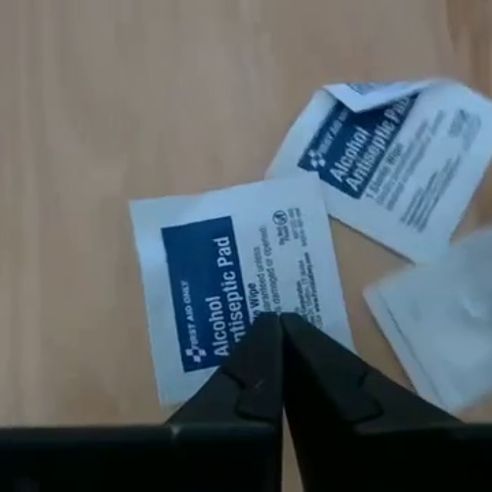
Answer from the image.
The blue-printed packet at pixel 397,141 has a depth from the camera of 12.2 cm.
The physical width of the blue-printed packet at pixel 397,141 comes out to 5.1 cm.
